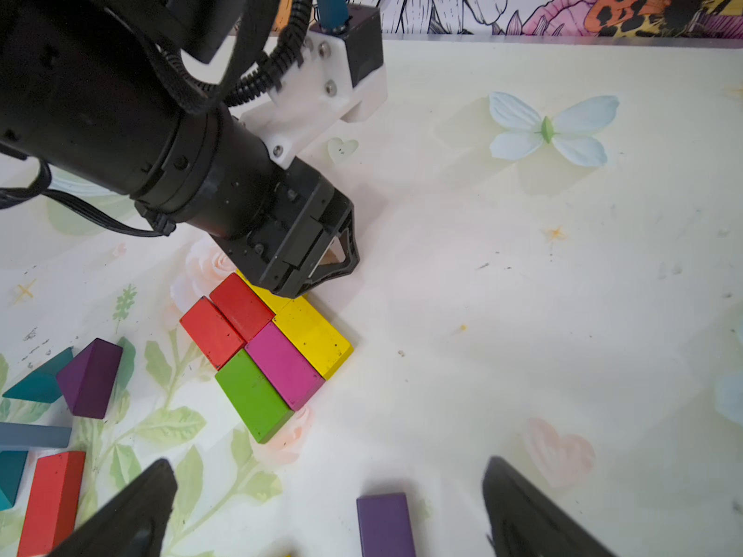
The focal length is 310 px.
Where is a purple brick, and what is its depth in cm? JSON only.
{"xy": [384, 522], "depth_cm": 18.1}
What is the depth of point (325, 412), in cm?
22.6
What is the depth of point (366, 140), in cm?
32.5
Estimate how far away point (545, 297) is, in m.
0.225
